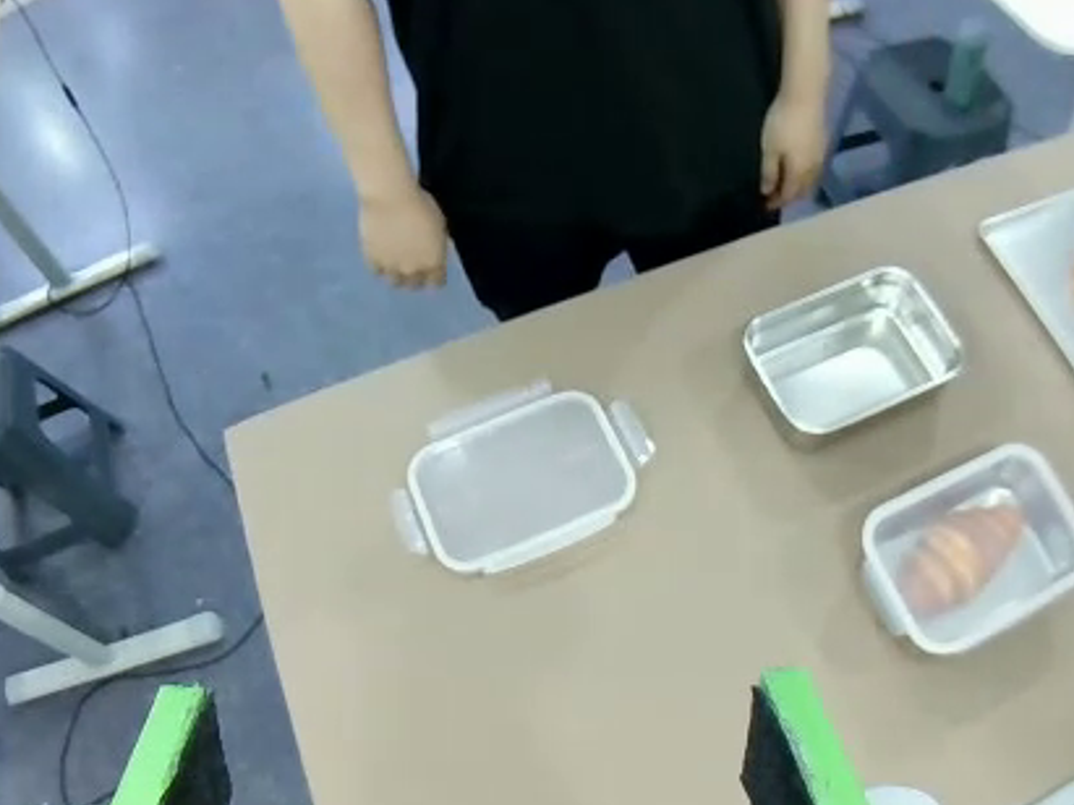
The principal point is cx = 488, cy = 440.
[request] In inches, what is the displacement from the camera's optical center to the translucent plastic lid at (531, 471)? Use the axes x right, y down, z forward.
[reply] (1.5, 1.1, 32.9)
